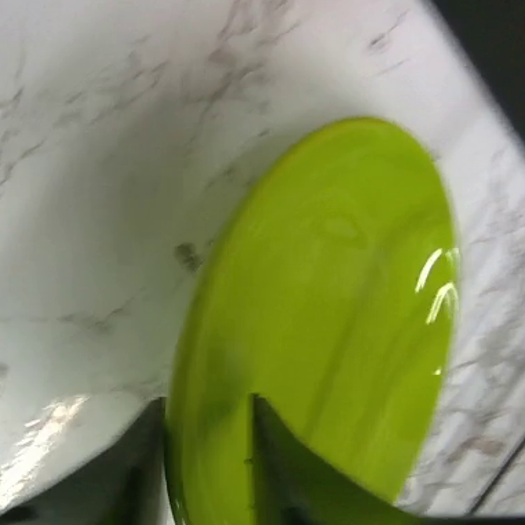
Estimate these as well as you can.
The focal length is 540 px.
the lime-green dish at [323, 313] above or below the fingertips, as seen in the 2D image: Above.
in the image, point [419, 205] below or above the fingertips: Above.
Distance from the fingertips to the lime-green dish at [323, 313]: 6.0 centimetres.
